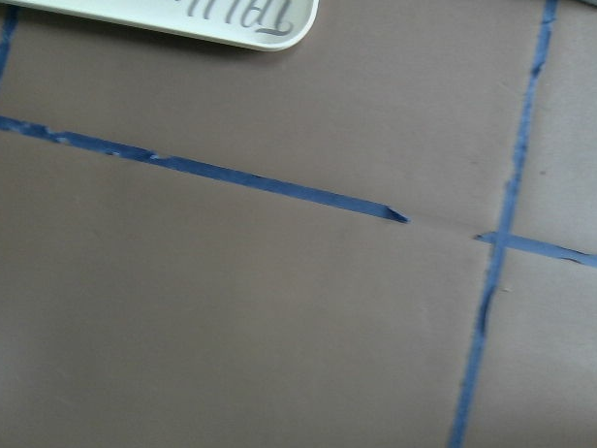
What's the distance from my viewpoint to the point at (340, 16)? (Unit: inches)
14

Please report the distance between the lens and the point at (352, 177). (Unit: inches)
13

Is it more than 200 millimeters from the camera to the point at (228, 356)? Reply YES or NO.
YES

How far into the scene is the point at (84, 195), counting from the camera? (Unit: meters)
0.32

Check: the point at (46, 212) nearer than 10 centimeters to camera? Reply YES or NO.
NO

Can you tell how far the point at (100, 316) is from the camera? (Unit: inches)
13

